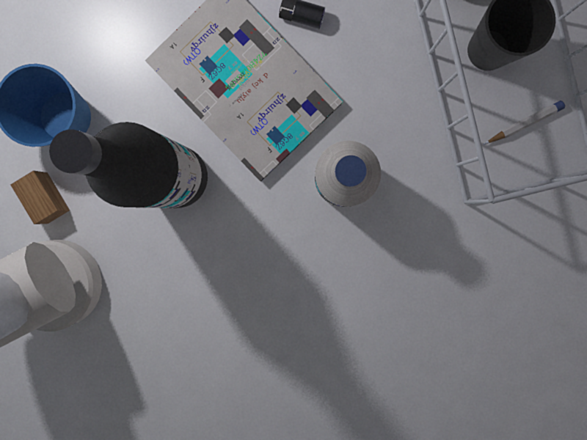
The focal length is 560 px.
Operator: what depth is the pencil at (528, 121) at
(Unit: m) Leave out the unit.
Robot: 0.660
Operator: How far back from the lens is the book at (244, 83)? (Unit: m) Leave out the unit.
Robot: 0.665
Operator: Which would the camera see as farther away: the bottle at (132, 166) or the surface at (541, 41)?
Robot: surface at (541, 41)
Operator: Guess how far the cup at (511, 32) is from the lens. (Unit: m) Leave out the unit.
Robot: 0.647
